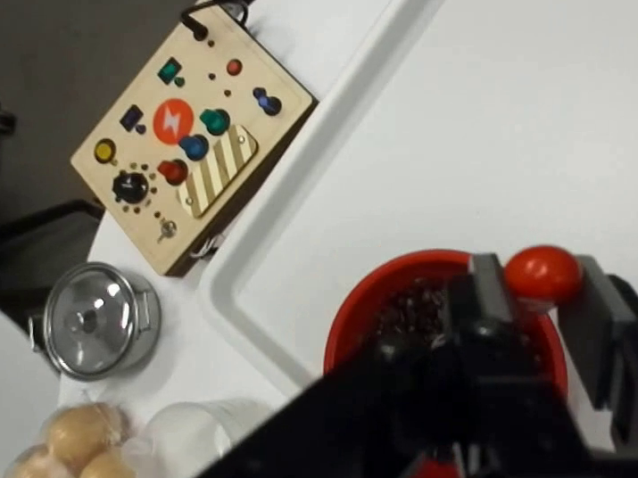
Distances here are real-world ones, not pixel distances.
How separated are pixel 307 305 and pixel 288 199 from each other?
8.6 cm

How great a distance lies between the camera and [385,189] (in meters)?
0.51

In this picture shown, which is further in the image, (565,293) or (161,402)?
(161,402)

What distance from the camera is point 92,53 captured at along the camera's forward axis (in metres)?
1.60

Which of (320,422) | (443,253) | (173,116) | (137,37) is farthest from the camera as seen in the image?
(137,37)

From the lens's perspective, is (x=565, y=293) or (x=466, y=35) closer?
(x=565, y=293)

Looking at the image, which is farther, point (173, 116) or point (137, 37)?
point (137, 37)

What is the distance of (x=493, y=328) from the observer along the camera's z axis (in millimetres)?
125

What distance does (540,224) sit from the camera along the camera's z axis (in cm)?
45.0

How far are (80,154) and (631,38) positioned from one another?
46.4cm

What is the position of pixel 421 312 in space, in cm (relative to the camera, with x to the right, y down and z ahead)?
(7.3, 5.3, 46.2)

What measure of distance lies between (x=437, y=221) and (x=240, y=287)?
0.570 ft

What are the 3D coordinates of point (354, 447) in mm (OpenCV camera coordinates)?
(6, 33, 104)

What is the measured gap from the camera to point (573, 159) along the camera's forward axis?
0.44m

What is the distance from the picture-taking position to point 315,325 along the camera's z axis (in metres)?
0.52

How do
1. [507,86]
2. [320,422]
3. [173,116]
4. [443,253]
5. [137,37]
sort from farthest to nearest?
1. [137,37]
2. [173,116]
3. [507,86]
4. [443,253]
5. [320,422]

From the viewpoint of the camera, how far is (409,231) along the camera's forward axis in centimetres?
49.3

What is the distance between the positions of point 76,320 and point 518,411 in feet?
1.74

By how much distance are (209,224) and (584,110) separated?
0.997ft

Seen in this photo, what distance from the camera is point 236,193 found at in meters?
0.54

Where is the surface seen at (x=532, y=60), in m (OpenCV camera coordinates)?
(0.157, -0.132, 0.465)

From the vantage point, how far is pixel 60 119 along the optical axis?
1.62 m

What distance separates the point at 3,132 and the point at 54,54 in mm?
224
